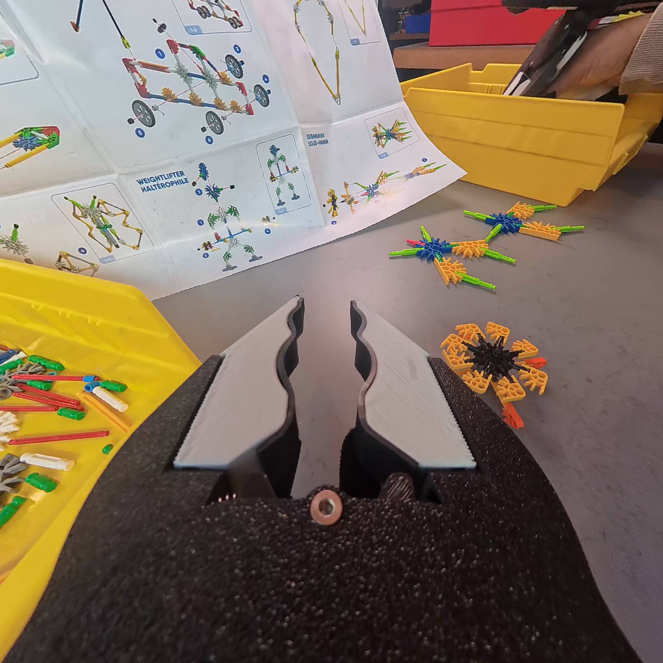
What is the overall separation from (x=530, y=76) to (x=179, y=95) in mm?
444

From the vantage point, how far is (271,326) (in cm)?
11.1

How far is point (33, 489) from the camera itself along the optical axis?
0.165 m

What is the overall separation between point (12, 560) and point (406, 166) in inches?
19.03

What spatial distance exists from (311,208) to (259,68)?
136 millimetres

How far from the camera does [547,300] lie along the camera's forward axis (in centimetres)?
24.3

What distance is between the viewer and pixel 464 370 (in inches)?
7.26

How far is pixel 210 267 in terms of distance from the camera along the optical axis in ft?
1.020

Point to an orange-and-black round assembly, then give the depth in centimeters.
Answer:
(495, 362), 17.5 centimeters

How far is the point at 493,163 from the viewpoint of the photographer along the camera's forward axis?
364 millimetres

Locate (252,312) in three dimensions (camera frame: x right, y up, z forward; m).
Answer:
(-0.074, 0.018, 0.261)

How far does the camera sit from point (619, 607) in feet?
0.393

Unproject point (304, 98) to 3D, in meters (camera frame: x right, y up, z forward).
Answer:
(-0.031, 0.261, 0.312)

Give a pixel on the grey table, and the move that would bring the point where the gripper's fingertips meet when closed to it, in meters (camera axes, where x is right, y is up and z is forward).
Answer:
(608, 477), offset (0.152, -0.094, 0.000)

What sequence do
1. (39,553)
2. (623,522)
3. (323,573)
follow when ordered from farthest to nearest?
(623,522)
(39,553)
(323,573)

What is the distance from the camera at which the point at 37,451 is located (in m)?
0.181

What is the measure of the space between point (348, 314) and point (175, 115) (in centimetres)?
23.7

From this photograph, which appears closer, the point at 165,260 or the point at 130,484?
the point at 130,484

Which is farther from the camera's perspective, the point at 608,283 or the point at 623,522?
the point at 608,283

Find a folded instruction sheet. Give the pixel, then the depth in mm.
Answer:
(215, 143), 275 mm
